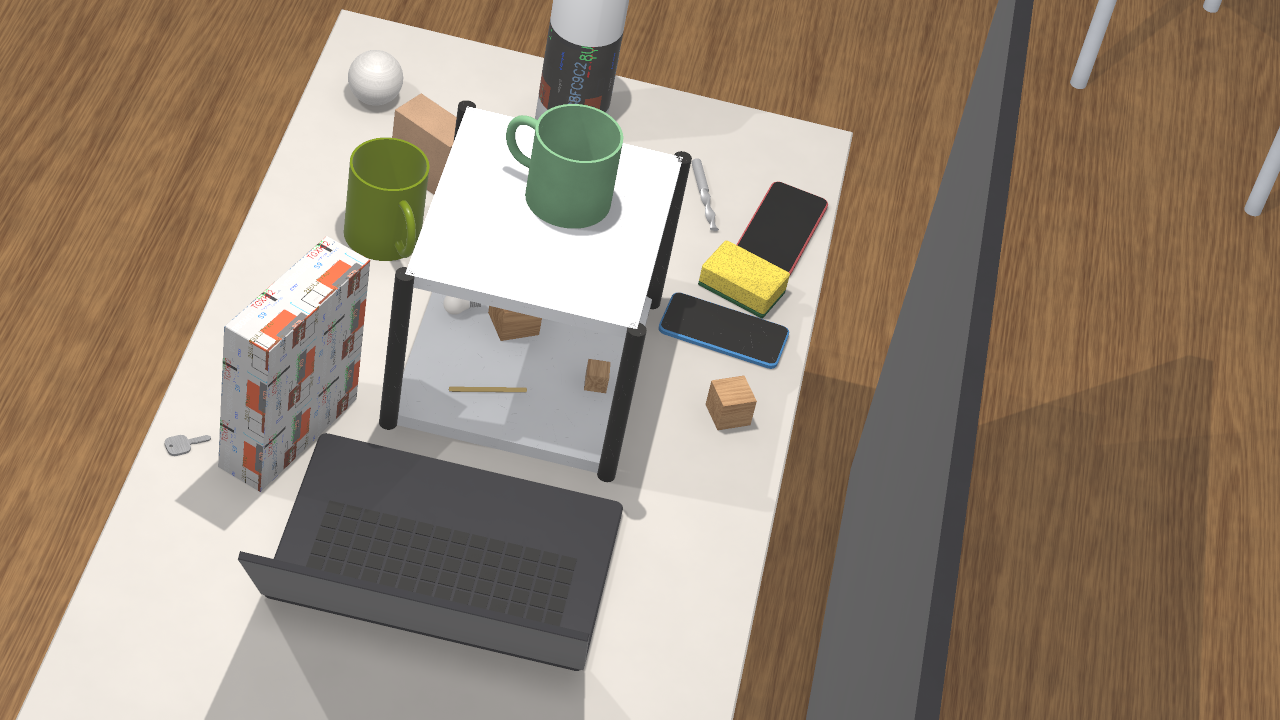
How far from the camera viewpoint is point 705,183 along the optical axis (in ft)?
9.944

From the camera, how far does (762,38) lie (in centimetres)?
424.9

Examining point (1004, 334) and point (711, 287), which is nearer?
point (711, 287)

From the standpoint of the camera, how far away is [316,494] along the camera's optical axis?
2606mm

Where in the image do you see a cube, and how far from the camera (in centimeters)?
[731, 402], 274.7 centimeters

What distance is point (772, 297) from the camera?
2892 mm

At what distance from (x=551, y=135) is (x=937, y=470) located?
57.5cm

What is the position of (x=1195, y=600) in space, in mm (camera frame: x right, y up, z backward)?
(777, -336, -3519)

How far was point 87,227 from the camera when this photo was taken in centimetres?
370.2

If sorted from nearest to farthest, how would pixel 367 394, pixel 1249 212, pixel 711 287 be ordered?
pixel 367 394, pixel 711 287, pixel 1249 212

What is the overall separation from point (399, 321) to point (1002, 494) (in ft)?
4.267

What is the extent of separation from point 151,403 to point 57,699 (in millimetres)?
1124

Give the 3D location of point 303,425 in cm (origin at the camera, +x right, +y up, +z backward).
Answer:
(-35.1, -6.8, -262.6)

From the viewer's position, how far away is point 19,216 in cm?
369.7

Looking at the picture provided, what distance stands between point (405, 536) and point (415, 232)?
0.395m

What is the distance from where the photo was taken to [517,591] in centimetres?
255.5

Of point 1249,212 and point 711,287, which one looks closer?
point 711,287

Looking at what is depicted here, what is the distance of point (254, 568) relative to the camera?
234.8 centimetres
